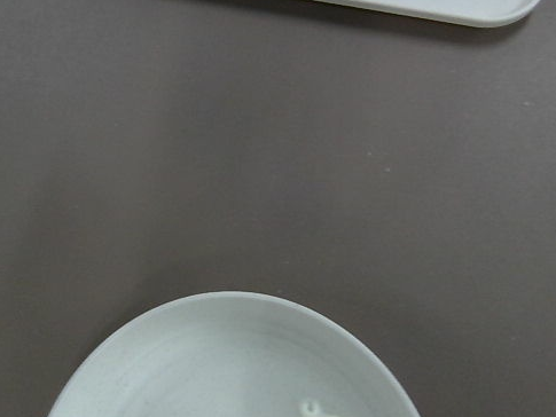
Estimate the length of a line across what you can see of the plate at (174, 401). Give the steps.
Actual span: about 16.7 cm
Opposite edges: (64, 388), (401, 388)
Apparent span = 401 - 64 = 337 px
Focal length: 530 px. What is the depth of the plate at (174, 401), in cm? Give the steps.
Depth = focal length * actual span / apparent span = 530 * 16.7 / 337 = 26.3 cm
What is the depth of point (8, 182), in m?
0.35
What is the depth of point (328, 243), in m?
0.30
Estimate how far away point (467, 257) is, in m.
0.29
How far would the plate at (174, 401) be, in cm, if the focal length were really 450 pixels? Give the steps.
Depth = focal length * actual span / apparent span = 450 * 16.7 / 337 = 22.3 cm
